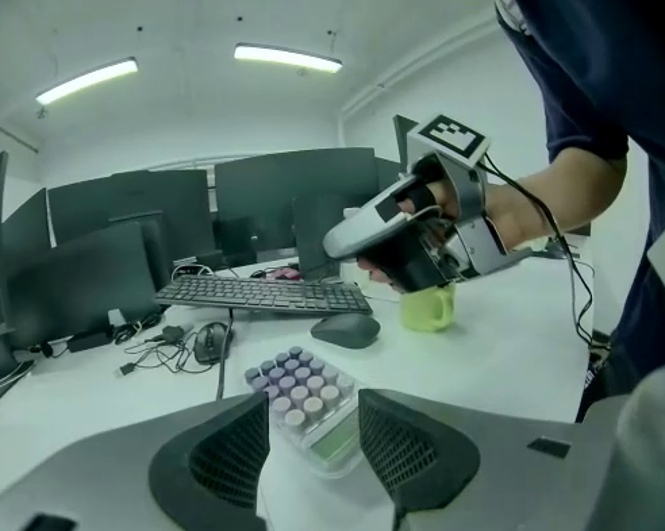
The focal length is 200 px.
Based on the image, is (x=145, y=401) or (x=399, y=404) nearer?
(x=399, y=404)

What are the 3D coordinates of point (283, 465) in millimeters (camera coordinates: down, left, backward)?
(159, 36, -114)

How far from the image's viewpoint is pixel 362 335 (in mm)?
273

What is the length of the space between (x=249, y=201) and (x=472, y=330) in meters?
0.75

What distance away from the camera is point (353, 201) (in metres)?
0.58

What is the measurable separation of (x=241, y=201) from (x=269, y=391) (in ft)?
2.31

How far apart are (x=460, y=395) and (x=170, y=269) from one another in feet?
2.48

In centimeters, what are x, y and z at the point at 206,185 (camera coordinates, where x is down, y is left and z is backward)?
(-30.8, 45.6, -65.7)

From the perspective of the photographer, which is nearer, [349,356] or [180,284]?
[349,356]

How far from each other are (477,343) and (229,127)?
3579 millimetres

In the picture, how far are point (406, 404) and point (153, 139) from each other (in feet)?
12.28

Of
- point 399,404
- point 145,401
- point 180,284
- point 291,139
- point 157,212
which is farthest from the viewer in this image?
point 291,139

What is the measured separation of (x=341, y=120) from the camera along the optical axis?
123.76 inches

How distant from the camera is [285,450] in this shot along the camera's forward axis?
0.419 ft

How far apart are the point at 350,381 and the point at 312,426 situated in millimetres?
55

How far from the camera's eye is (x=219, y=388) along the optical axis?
0.535ft

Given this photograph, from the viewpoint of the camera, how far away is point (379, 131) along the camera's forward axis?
9.933 ft

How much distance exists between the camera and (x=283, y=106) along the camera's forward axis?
284.4cm

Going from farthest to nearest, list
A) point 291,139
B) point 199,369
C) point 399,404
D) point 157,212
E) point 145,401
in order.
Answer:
point 291,139 > point 157,212 > point 199,369 > point 145,401 > point 399,404

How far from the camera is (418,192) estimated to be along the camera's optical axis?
17.0 centimetres

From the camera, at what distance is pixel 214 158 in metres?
2.43

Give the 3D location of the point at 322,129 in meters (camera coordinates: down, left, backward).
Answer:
(-2.327, 0.129, -3.199)

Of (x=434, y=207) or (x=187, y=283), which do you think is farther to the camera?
(x=187, y=283)
